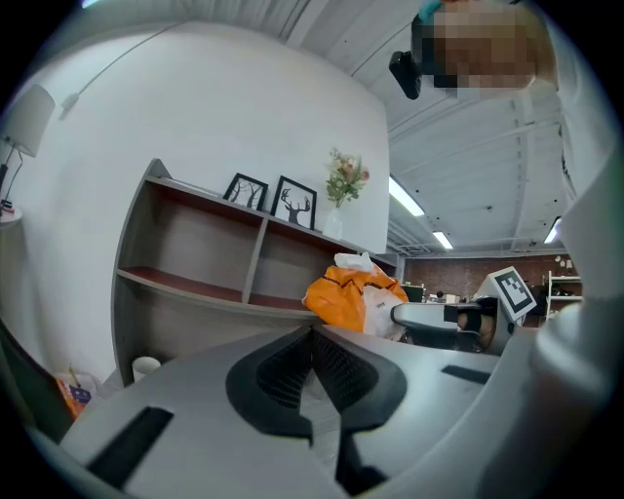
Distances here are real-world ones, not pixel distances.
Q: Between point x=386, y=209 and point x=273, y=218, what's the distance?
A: Straight line: 727 millimeters.
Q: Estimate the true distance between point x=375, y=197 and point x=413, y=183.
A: It comes to 2015 millimeters.
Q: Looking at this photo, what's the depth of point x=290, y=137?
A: It's 535 millimeters away.
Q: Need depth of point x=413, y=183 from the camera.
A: 2060 millimeters, roughly.
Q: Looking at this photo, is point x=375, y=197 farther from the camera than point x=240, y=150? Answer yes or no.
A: yes
